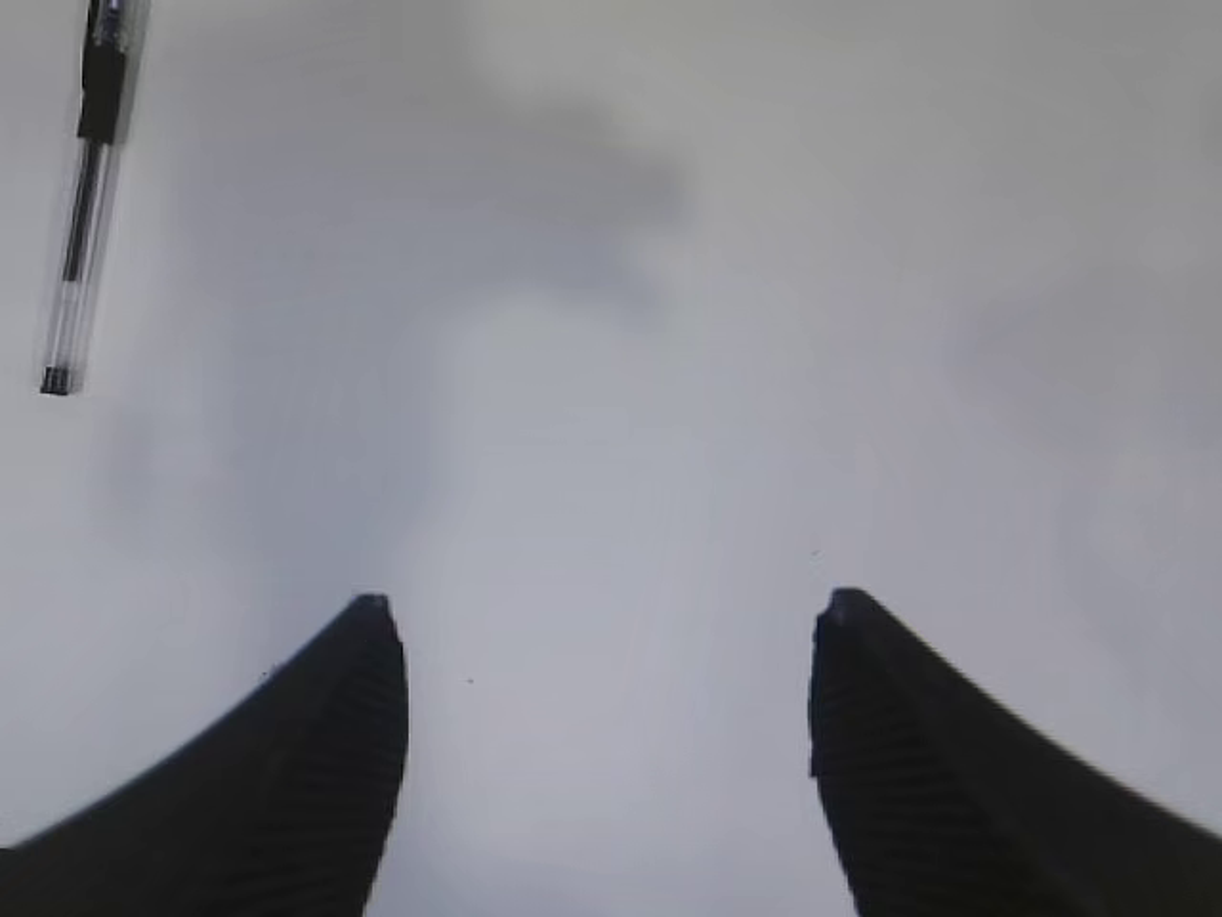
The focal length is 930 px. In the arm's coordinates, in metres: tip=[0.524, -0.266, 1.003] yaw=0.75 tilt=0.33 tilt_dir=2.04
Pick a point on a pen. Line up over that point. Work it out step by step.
Pen: at (117, 39)
Where the gripper would land: (539, 429)
Offset right in the image ≈ -0.133 m
Offset up in the image ≈ 0.128 m
Image right, in the arm's axes = (cos(yaw), sin(yaw)) = (cos(0.75), sin(0.75)) = (0.732, 0.682)
Image up, in the arm's axes = (-sin(yaw), cos(yaw)) = (-0.682, 0.732)
Move = offset right × image right + offset up × image up = -0.133 × (0.732, 0.682) + 0.128 × (-0.682, 0.732) = (-0.185, 0.003) m
New position = tip + move = (0.524, -0.266) + (-0.185, 0.003) = (0.339, -0.263) m
Distance to move = √((-0.185)² + 0.003²) = 0.185 m
Lined up before moving (within 0.02 m)? 0.185 ≥ 0.02, so no
